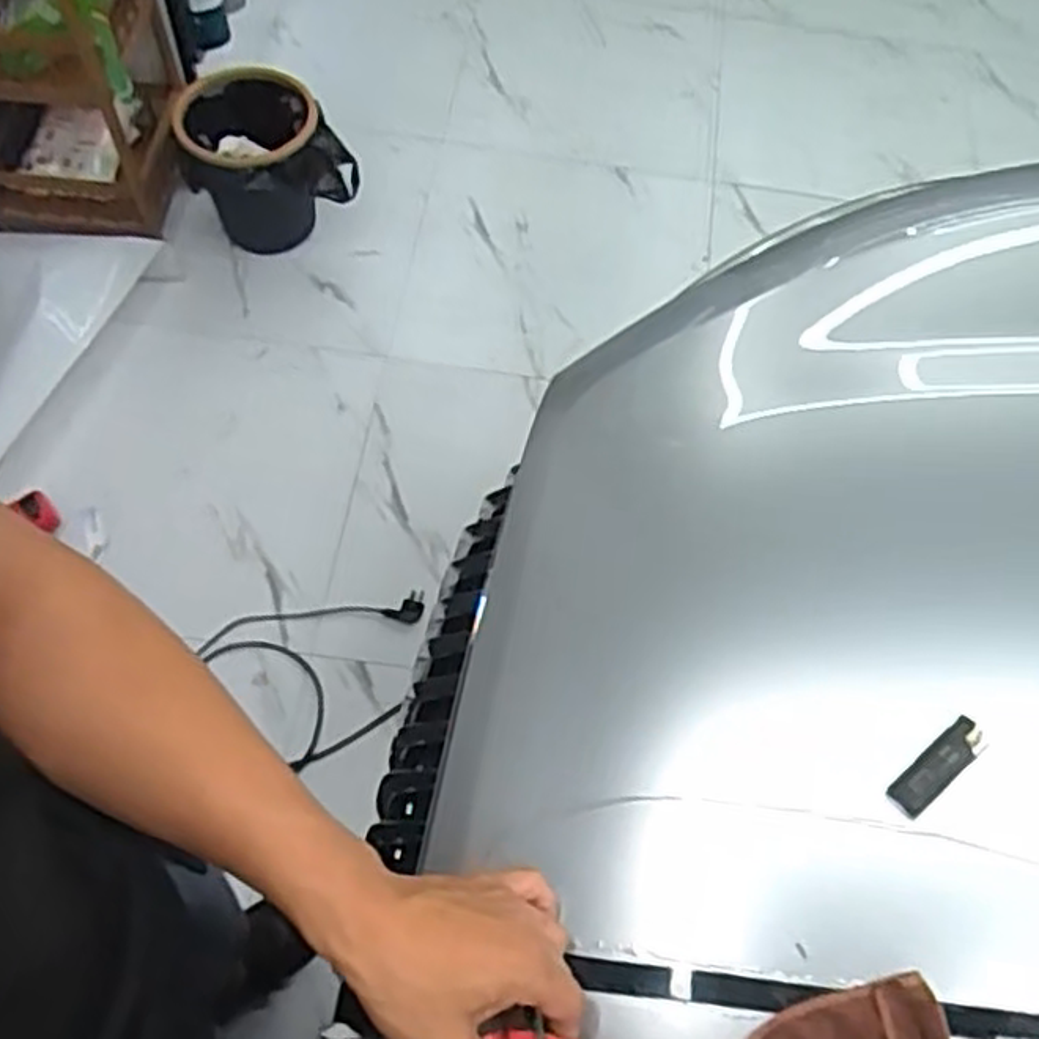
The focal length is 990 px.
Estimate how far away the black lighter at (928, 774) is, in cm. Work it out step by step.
Edges: (895, 807), (977, 725)
Actual span ≈ 7.1 cm
Span in pixels = √((977 - 895)² + (807 - 725)²) = 116 px
Depth = focal length · actual span / span in pixels = 990 · 7.1 / 116 = 60.6 cm
